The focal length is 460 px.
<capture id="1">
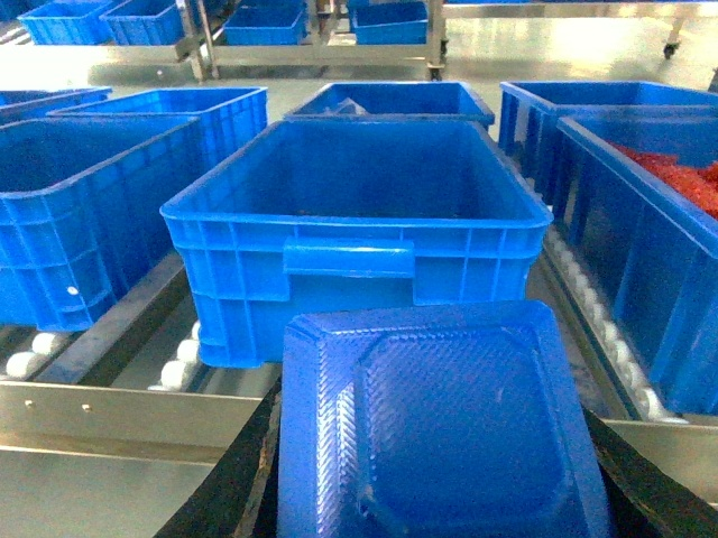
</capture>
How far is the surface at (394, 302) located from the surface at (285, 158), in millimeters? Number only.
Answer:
428
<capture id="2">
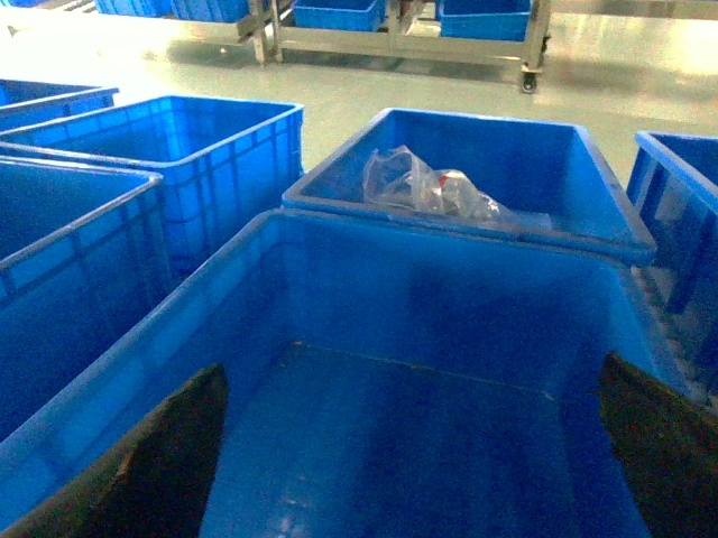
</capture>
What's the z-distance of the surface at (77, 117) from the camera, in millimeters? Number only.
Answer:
757
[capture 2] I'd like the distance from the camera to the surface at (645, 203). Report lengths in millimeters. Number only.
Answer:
683
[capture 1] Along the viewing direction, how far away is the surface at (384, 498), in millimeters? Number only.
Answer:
60
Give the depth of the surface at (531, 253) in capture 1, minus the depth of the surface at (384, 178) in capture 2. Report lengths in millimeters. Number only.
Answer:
-324
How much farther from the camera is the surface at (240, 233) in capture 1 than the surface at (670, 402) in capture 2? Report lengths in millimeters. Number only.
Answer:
286
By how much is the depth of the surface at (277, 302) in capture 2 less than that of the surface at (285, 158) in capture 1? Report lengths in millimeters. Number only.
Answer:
274
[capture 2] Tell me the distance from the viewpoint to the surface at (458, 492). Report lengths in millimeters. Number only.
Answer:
367
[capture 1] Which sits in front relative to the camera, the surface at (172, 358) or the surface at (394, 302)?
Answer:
surface at (394, 302)
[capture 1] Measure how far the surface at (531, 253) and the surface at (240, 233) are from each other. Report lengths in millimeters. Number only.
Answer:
233
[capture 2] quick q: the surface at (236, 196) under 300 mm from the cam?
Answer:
No
